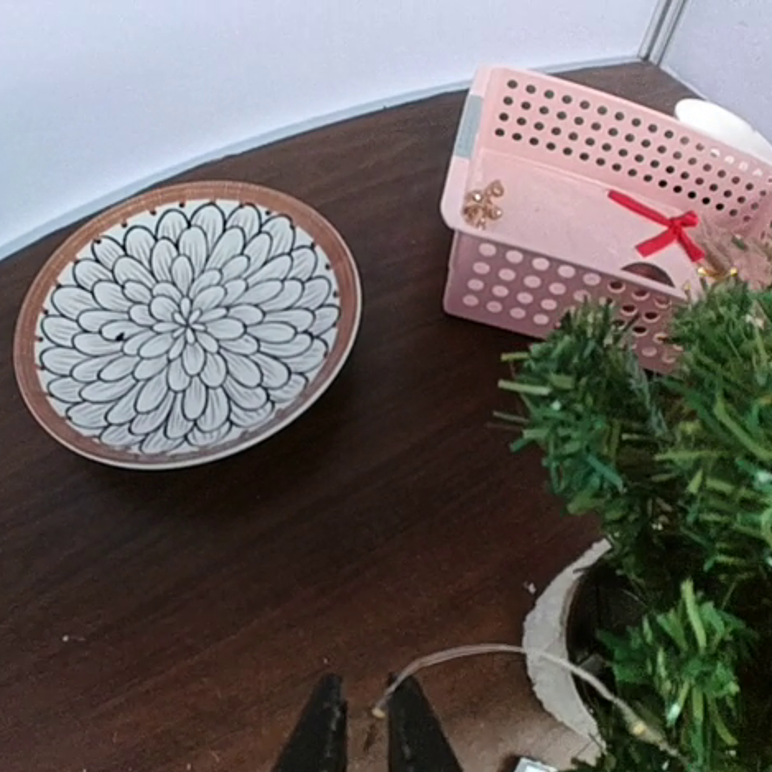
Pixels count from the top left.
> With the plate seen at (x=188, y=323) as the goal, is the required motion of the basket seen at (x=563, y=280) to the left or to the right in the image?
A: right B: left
B
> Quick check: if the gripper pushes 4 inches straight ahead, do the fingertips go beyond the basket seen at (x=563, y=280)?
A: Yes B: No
B
